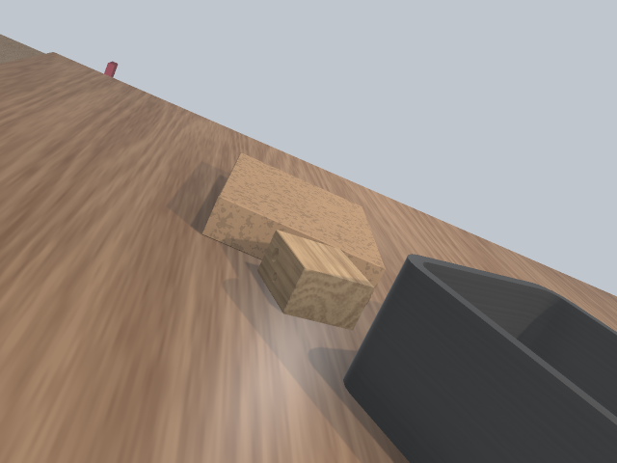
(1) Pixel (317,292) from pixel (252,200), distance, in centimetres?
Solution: 12.2 cm
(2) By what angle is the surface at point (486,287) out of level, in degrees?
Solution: 90 degrees
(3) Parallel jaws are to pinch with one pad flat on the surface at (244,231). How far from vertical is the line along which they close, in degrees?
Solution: 90 degrees
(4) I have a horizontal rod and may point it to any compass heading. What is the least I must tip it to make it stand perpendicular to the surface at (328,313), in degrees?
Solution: 0 degrees
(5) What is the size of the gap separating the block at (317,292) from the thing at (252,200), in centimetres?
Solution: 0.6 cm
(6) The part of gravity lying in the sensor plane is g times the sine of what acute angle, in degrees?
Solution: 75 degrees
